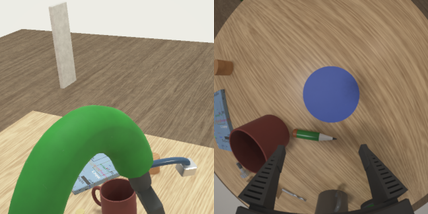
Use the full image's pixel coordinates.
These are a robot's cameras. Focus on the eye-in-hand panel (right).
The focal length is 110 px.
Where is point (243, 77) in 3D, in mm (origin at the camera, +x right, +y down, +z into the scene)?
(-190, -73, 219)

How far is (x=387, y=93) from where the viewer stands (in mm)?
189

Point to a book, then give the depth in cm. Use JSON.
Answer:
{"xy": [219, 118], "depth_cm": 23.9}

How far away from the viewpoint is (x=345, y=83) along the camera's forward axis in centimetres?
19.2

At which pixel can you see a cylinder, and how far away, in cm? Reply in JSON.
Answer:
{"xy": [222, 67], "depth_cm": 18.0}

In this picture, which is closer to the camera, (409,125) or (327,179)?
(409,125)

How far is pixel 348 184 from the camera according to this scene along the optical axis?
238 mm

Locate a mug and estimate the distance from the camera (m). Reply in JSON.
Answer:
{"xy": [264, 136], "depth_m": 0.154}

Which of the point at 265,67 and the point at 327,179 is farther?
the point at 327,179

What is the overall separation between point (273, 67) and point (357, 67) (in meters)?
0.167

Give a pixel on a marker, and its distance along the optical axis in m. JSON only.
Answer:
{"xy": [310, 135], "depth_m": 0.205}

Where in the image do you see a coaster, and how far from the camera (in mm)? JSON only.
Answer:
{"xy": [331, 94], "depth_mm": 199}

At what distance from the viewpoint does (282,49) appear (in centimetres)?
19.7

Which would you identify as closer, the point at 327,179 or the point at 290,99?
the point at 290,99

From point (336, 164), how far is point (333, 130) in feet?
0.282

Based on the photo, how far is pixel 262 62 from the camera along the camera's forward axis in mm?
207

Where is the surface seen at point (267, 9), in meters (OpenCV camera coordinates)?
(-0.130, -0.249, 0.179)

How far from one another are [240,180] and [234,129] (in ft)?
1.267

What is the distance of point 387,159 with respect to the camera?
0.213 meters

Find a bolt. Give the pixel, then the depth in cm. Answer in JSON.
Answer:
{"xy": [244, 172], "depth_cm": 25.8}

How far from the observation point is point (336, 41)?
18.3 centimetres

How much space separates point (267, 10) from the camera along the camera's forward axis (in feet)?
0.589

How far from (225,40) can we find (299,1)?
9.99 inches
